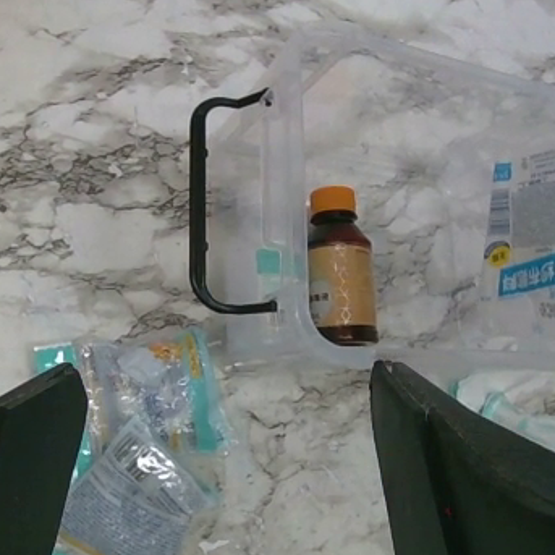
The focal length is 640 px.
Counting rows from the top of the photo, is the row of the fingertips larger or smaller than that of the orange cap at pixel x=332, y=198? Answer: larger
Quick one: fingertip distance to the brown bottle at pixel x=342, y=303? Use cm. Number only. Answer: 23.0
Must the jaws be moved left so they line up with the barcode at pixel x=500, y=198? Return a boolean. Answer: false
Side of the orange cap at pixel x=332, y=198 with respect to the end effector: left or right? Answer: right
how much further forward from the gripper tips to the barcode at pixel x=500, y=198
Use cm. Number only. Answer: 20.0
